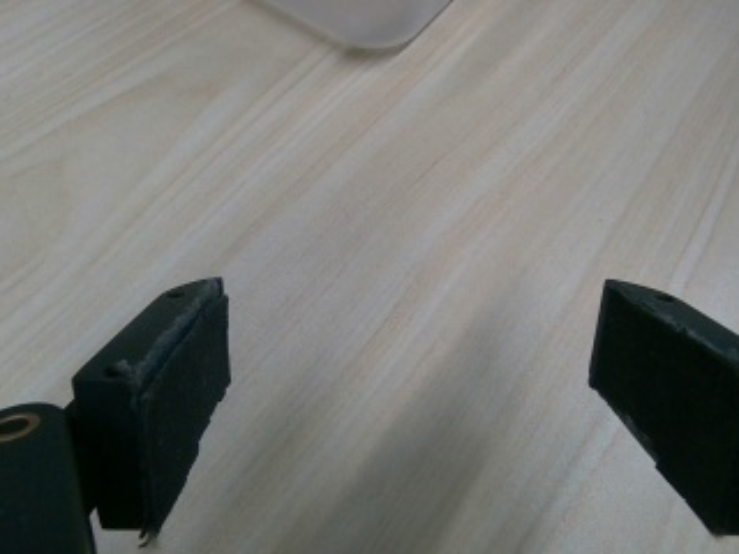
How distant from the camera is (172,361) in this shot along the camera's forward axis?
0.07 m

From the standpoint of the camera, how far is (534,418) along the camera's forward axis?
0.430ft

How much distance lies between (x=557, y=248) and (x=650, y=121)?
69 millimetres

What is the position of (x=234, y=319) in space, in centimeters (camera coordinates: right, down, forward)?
(-3.7, 1.2, 13.7)

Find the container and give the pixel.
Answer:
(356, 17)

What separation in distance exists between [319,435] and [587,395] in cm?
7.2

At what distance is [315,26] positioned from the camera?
17.8cm

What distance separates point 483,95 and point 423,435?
4.73 inches

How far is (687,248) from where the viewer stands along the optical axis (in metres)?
0.16

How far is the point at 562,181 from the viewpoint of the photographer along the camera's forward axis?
16.6 centimetres

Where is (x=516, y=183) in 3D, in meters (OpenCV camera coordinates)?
(0.048, -0.030, 0.164)

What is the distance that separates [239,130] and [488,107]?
0.284 feet

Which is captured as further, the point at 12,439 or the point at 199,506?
the point at 199,506

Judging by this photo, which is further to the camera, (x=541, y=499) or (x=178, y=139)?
(x=178, y=139)

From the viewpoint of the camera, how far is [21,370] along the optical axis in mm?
126

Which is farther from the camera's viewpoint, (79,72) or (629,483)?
(79,72)

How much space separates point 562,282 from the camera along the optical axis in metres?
0.15

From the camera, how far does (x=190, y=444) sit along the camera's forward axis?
7.8 centimetres
